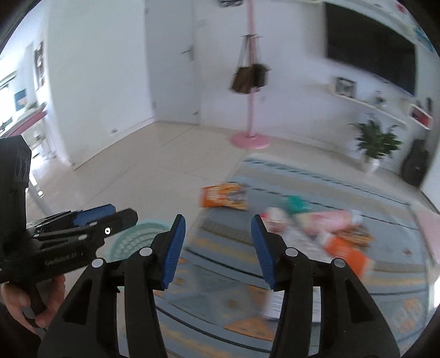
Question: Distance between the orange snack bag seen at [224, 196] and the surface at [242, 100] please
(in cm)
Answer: 149

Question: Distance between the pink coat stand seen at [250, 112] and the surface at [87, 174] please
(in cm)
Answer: 165

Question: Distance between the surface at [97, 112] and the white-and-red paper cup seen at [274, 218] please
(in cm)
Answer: 207

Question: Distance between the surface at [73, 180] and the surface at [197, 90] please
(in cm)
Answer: 166

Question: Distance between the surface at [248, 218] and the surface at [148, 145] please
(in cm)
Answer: 158

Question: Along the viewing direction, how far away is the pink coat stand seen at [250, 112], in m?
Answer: 1.43

